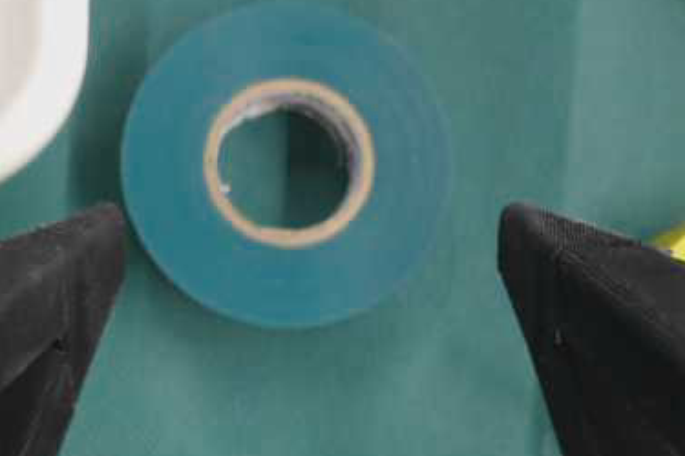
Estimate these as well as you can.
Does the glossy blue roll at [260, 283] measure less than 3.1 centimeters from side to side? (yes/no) No.
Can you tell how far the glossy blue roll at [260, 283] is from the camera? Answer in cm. I'd estimate 25.0 centimeters.
